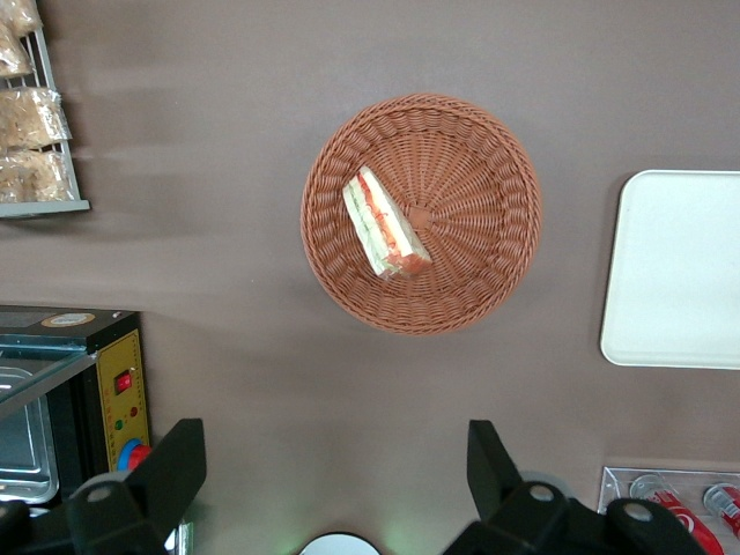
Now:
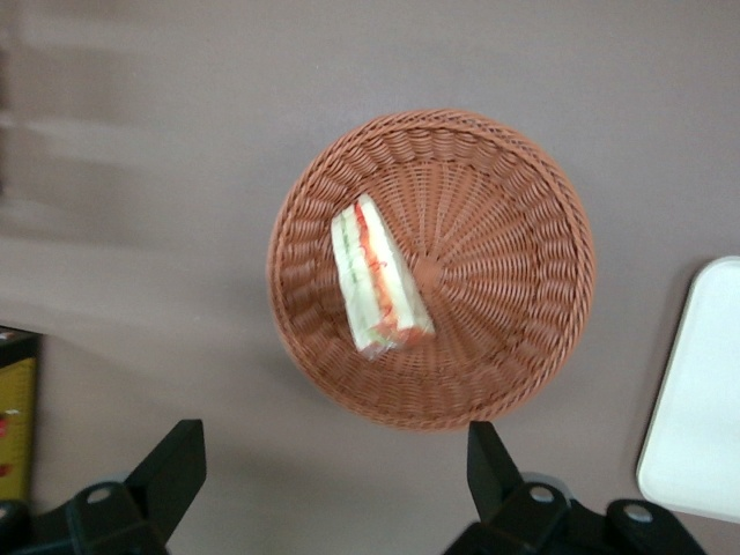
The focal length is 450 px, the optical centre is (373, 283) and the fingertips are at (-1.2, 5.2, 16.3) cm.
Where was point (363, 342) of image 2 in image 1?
[379, 269]
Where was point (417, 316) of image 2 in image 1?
[416, 247]
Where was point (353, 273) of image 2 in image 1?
[364, 224]
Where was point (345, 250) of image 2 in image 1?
[356, 209]
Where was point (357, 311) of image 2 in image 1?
[372, 249]
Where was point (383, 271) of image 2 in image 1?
[386, 219]
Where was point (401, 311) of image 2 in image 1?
[402, 244]
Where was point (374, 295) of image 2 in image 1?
[381, 236]
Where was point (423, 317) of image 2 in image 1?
[420, 249]
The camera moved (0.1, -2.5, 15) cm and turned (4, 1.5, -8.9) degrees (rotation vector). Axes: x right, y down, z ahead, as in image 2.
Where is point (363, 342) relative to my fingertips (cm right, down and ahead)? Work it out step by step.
In image 1: (379, 269)
Lens distortion: small
Corrected for the turn = (379, 269) rotated by (-4, -1.5, 8.9) degrees = (367, 300)
Shift in y = 300 - 342 = -42 px
Pixels from centre = 300 - 283 = 17 px
Depth = (focal length × move down - pixels from centre × move ahead) / shift = (450 × (-2.5) - 17 × 15) / (-42) = (-1125 - 255) / (-42) = -1380 / (-42) = 32.9 cm
Right of the camera = (x - centre x) × depth / focal length = (363 - 373) × 32.9 / 450 = -0.7 cm
Down from the camera = (y - centre y) × depth / focal length = (342 - 283) × 32.9 / 450 = 4.3 cm
From the fingertips = (right, down, depth) - fingertips = (-0.7, 4.3, 32.9) - (-1.2, 5.2, 16.3) = (0.5, -0.9, 16.6) cm
If I closed now, would that point be between the fingertips? no
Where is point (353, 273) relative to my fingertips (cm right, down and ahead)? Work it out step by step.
In image 1: (364, 224)
Lens distortion: small
Corrected for the turn = (364, 224) rotated by (-4, -1.5, 8.9) degrees = (359, 254)
Shift in y = 254 - 273 = -19 px
Pixels from centre = 254 - 283 = -29 px
Depth = (focal length × move down - pixels from centre × move ahead) / shift = (450 × (-2.5) - (-29) × 15) / (-19) = (-1125 - (-435)) / (-19) = -690 / (-19) = 36.3 cm
Right of the camera = (x - centre x) × depth / focal length = (353 - 373) × 36.3 / 450 = -1.6 cm
Down from the camera = (y - centre y) × depth / focal length = (273 - 283) × 36.3 / 450 = -0.8 cm
From the fingertips = (right, down, depth) - fingertips = (-1.6, -0.8, 36.3) - (-1.2, 5.2, 16.3) = (-0.4, -6.0, 20.0) cm
If I closed now, would that point be between the fingertips? no
